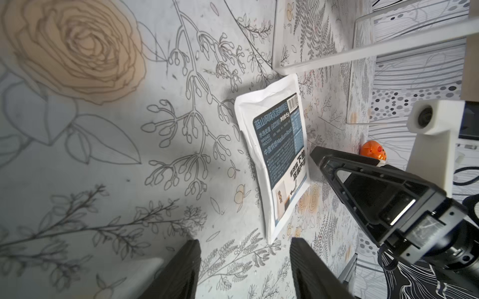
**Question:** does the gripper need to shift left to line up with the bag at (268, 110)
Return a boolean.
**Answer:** false

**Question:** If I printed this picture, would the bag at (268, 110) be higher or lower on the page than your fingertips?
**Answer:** higher

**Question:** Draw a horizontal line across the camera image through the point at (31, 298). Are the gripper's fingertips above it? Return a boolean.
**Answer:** true

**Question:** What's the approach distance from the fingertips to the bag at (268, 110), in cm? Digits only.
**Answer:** 6.8

